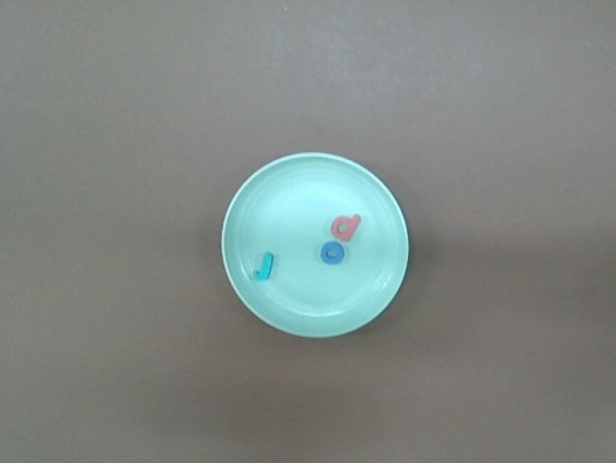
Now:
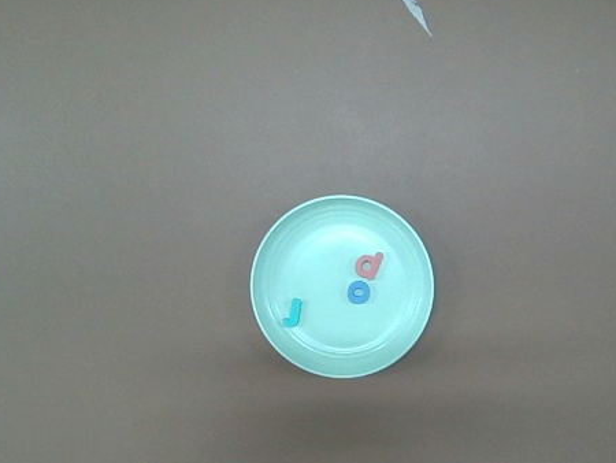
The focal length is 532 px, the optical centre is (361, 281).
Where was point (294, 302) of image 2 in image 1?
[267, 256]
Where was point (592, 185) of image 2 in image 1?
[582, 168]
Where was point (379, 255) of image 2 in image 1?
[357, 217]
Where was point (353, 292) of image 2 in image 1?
[327, 252]
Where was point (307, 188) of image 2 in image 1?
[288, 140]
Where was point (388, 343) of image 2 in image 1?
[356, 306]
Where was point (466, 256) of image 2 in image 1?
[444, 228]
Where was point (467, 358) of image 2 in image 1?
[433, 327]
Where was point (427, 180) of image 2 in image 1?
[415, 144]
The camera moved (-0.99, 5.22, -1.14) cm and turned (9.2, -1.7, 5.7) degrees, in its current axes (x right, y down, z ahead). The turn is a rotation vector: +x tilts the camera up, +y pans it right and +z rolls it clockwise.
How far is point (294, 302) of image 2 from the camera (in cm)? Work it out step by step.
Same point in image 1: (267, 256)
Lens distortion: small
Without the rotation = (267, 256) rotated by (-9.2, 1.7, -5.7) degrees = (285, 350)
Parallax in y = 350 − 302 = 48 px
Pixels from centre = 350 − 281 = 69 px
Depth = (focal length × move down − pixels from centre × move ahead) / parallax = (532 × 5.22 − 69 × (-1.14)) / 48 = (2777.04 − (-78.66)) / 48 = 2855.7 / 48 = 59.5 cm
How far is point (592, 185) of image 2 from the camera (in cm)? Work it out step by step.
Same point in image 1: (582, 168)
Lens distortion: small
Without the rotation = (582, 168) rotated by (-9.2, 1.7, -5.7) degrees = (587, 232)
Parallax in y = 232 − 185 = 47 px
Pixels from centre = 232 − 281 = -49 px
Depth = (focal length × move down − pixels from centre × move ahead) / parallax = (532 × 5.22 − (-49) × (-1.14)) / 47 = (2777.04 − 55.86) / 47 = 2721.18 / 47 = 57.9 cm
